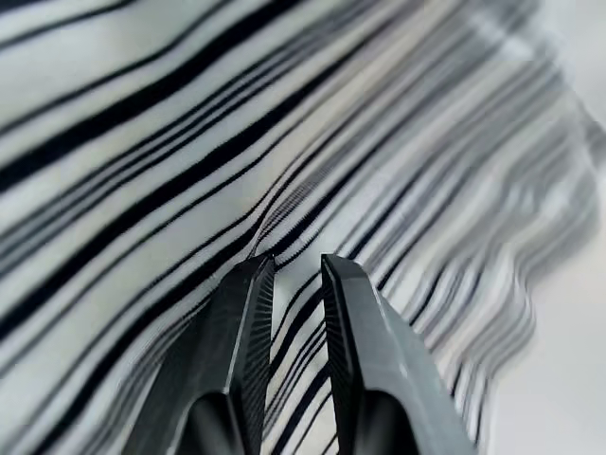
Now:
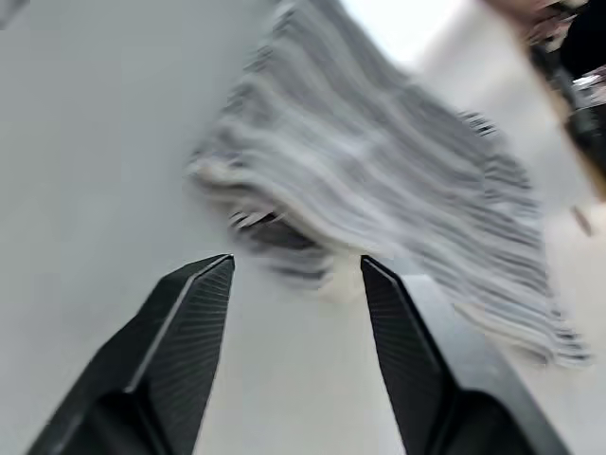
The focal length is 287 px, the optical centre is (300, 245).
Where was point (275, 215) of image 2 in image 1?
out of view
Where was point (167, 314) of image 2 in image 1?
on the gripper
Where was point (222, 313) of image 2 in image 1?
on the gripper
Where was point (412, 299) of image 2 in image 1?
on the gripper
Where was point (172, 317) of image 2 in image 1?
on the gripper
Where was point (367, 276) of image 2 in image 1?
on the gripper
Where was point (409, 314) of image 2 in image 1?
on the gripper
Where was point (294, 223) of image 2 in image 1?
out of view
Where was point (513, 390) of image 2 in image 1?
on the gripper
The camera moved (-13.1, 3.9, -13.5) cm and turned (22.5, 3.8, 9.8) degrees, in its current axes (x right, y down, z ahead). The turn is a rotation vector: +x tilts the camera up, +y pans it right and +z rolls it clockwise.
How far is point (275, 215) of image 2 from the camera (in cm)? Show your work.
In image 1: out of view, so can't triangulate
Estimated depth ~ 14.6 cm
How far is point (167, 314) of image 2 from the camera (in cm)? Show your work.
In image 1: it moves with the camera, so can't triangulate
Estimated depth ~ 6.2 cm
